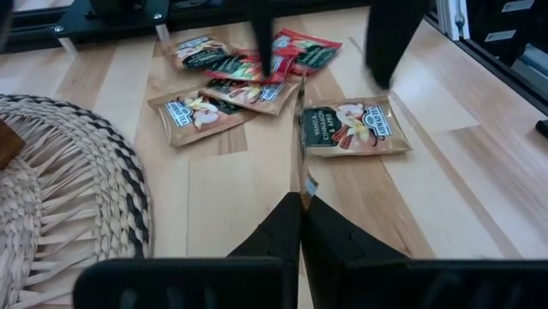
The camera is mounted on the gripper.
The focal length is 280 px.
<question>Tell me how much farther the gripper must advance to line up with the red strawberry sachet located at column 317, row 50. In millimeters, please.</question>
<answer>213</answer>
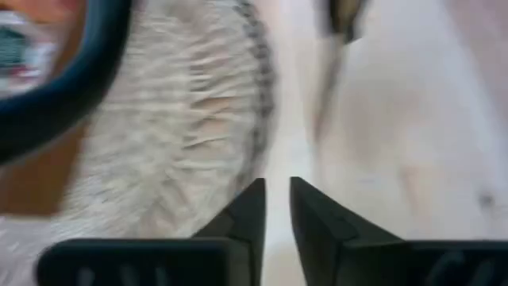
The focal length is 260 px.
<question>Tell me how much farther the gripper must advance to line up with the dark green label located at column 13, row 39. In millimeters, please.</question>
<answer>130</answer>
